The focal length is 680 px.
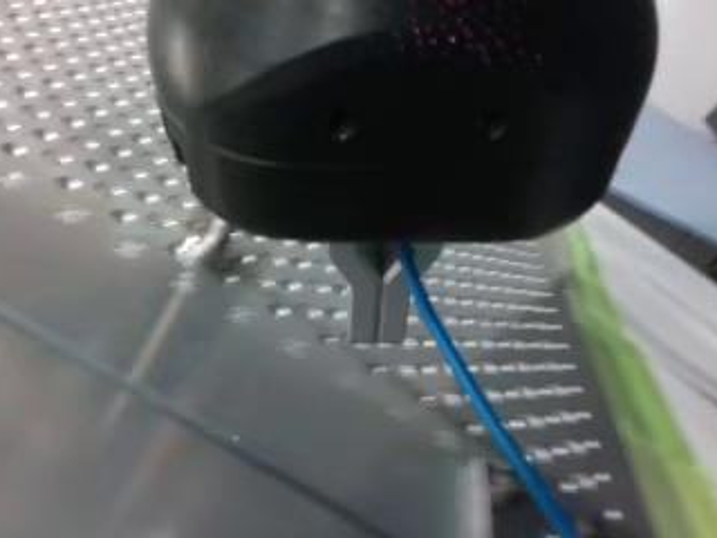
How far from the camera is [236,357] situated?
0.199m

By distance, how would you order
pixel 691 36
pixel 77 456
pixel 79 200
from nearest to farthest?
1. pixel 77 456
2. pixel 79 200
3. pixel 691 36

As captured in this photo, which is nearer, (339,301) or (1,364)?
(1,364)

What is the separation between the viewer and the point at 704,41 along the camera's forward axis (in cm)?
137.5

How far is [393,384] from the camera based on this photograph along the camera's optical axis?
0.236 metres

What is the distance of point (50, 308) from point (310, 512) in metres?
0.084

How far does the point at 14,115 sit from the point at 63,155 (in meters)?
0.024

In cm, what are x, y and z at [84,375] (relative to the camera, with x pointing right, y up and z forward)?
(-6.6, -2.6, 16.0)

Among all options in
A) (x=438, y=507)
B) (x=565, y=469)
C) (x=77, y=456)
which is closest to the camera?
(x=77, y=456)

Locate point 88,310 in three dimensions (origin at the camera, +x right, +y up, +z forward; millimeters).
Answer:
(-72, -11, 180)

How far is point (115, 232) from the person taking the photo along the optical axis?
0.704 feet

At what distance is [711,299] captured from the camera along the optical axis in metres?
0.771

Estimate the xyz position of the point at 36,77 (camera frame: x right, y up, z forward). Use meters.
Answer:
(-0.127, 0.076, 0.267)

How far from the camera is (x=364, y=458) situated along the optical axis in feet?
0.640

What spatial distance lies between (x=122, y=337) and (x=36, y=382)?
0.100 ft

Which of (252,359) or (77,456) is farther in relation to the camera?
(252,359)

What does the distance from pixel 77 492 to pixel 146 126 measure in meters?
0.188

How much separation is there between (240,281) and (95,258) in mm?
52

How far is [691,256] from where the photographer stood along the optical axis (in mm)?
901

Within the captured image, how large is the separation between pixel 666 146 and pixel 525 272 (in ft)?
2.691

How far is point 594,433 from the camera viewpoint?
0.296 meters

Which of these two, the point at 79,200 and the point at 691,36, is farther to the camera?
the point at 691,36

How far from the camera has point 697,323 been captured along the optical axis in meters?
0.649
